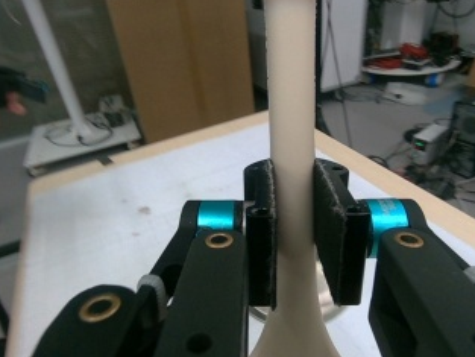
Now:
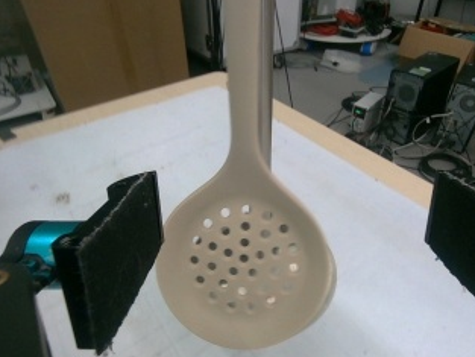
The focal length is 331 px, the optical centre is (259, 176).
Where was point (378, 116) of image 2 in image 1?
[441, 148]
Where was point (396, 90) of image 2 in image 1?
[460, 122]
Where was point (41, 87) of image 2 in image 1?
[129, 121]
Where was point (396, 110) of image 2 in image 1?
[460, 142]
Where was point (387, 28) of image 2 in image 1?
[455, 58]
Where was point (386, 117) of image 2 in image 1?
[449, 150]
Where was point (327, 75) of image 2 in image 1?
[389, 107]
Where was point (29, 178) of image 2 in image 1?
[120, 194]
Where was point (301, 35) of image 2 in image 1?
[363, 69]
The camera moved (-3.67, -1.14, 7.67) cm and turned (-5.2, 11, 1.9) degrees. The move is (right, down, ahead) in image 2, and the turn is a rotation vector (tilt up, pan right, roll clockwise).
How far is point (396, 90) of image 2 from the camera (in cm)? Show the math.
Match in image 1: (460, 122)
Lens distortion: small
With the camera's turn undone = (460, 122) rotated by (5.2, -11, -1.9) degrees = (382, 92)
Disparity in x = 382 - 396 = -14 px
Pixels from centre = 382 - 259 = 123 px
Depth = (focal length * move right - pixels from centre * move ahead) / disparity = (331 * (-3.67) - 123 * 7.67) / (-14) = (-1214.77 - 943.41) / (-14) = -2158.18 / (-14) = 154.2 cm
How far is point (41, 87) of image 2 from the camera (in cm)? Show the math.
Match in image 1: (129, 121)
Lens distortion: small
With the camera's turn undone = (129, 121) rotated by (5.2, -11, -1.9) degrees = (42, 88)
Disparity in x = 42 - 41 = 1 px, too small to triangulate
Depth by eye ≈ 200.0 cm
